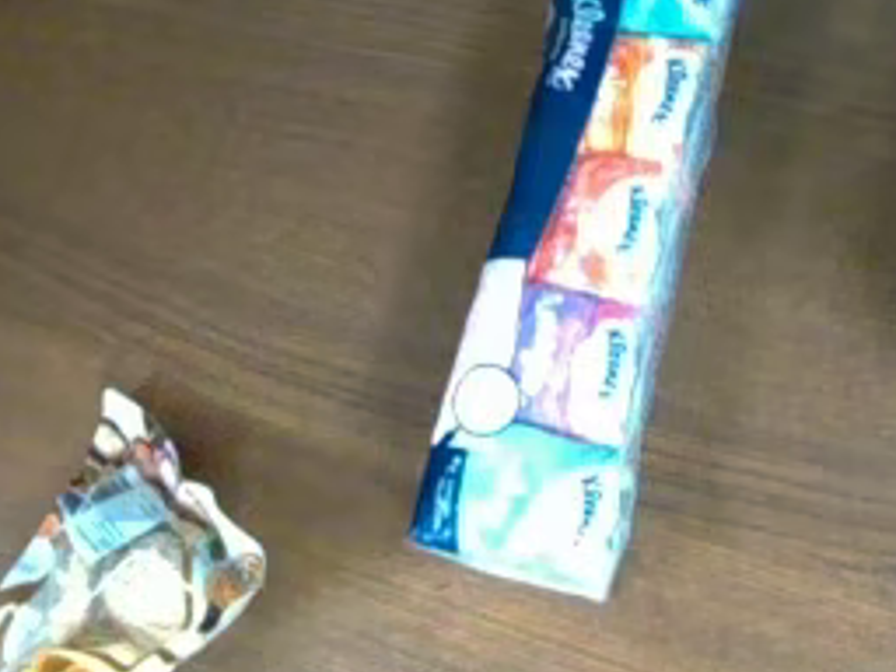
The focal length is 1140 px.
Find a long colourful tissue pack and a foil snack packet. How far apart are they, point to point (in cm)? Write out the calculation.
Long colourful tissue pack: at (533, 446), depth ≈ 41.2 cm
Foil snack packet: at (138, 575), depth ≈ 44.3 cm
Difference across the image ≈ 15.9 cm
Depth difference = 44.3 - 41.2 = 3.1 cm
Distance = sqrt(difference across the image^2 + depth difference^2) = sqrt(15.9^2 + 3.1^2) = 16.2 cm
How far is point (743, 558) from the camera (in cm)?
44.2
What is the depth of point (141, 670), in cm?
45.1
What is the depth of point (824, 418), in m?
0.450
